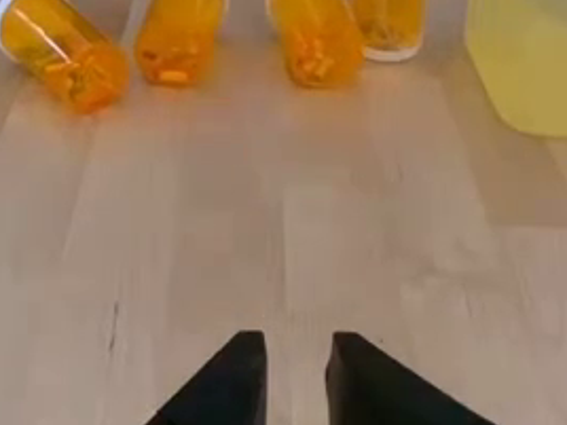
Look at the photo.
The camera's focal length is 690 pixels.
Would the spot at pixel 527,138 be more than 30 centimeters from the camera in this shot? yes
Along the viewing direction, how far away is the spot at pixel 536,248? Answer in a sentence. The z-distance from the camera to the spot at pixel 536,248 is 31.4 centimeters.
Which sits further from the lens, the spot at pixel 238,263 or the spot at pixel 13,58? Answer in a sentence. Checking the spot at pixel 13,58 against the spot at pixel 238,263, the farther from the camera turns out to be the spot at pixel 13,58.
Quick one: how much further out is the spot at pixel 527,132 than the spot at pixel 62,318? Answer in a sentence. How much farther the spot at pixel 527,132 is than the spot at pixel 62,318 from the camera: 12.3 centimeters.
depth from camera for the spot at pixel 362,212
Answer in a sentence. The estimated depth of the spot at pixel 362,212 from the camera is 32.1 centimeters.
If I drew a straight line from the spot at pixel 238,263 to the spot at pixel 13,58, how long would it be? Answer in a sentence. The spot at pixel 238,263 and the spot at pixel 13,58 are 17.6 centimeters apart.
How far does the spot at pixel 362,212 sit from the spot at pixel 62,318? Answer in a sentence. The straight-line distance between the spot at pixel 62,318 and the spot at pixel 362,212 is 14.3 centimeters.
